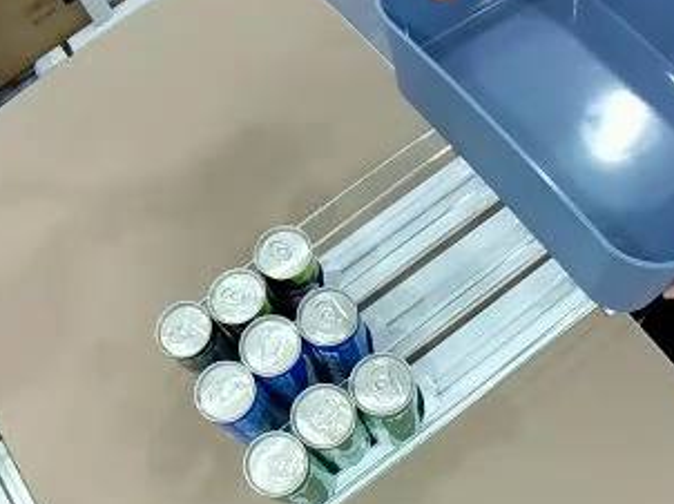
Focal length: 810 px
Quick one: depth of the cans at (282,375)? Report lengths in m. 0.638m
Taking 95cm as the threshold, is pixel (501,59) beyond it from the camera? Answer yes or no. no
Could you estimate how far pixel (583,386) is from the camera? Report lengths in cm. 73.4cm
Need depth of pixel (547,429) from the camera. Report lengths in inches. 28.5in
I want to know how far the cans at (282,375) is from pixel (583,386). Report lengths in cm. 29.7cm
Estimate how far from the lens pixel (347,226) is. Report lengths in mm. 843mm
